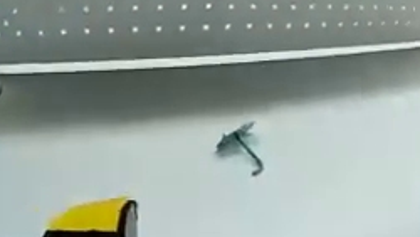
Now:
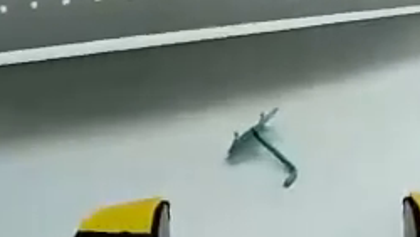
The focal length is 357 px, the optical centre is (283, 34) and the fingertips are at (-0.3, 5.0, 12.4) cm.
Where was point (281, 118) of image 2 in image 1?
[260, 127]
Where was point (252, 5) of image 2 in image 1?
[254, 40]
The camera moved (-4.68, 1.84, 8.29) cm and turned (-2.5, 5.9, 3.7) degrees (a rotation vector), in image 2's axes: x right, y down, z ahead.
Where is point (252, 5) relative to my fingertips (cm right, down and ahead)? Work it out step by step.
In image 1: (254, 40)
Lens distortion: small
Without the rotation = (254, 40) rotated by (2.5, -5.9, -3.7) degrees = (217, 27)
Disparity in x = 217 - 252 = -35 px
Pixels from centre = 217 - 283 = -66 px
Depth = (focal length * move right - pixels from centre * move ahead) / disparity = (357 * (-4.68) - (-66) * 8.29) / (-35) = (-1670.76 - (-547.14)) / (-35) = -1123.62 / (-35) = 32.1 cm
Right of the camera = (x - centre x) * depth / focal length = (252 - 283) * 32.1 / 357 = -2.8 cm
Down from the camera = (y - centre y) * depth / focal length = (5 - 34) * 32.1 / 357 = -2.6 cm
From the fingertips = (right, down, depth) - fingertips = (-2.8, -2.6, 32.1) - (-0.3, 5.0, 12.4) = (-2.5, -7.6, 19.7) cm
Would the fingertips close on that exact spot? no
